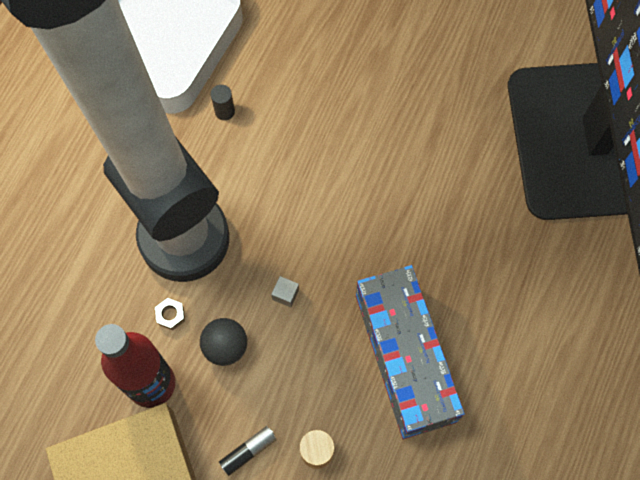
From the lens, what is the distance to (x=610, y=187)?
1.214 m

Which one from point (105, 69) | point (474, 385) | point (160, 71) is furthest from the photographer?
point (160, 71)

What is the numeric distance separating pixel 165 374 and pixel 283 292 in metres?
0.179

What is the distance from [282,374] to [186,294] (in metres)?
0.159

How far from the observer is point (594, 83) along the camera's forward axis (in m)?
1.264

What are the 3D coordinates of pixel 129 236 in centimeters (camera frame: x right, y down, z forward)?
(-24.4, -0.4, 120.4)

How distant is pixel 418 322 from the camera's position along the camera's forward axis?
109.4 cm

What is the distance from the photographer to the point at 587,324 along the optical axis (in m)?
1.163

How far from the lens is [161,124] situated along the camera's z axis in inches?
34.01

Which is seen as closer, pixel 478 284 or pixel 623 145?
pixel 623 145

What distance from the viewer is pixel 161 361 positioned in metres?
1.042

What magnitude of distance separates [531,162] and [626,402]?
0.326m

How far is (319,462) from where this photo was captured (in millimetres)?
1063

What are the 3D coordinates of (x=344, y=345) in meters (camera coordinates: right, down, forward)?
(0.030, 0.130, 1.155)

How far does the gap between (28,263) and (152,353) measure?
11.16 inches

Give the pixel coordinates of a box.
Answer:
[408, 352]

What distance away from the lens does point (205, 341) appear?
3.630 feet

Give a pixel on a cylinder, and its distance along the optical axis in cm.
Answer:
(222, 102), 121.1 cm

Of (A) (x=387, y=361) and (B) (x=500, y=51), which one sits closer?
(A) (x=387, y=361)
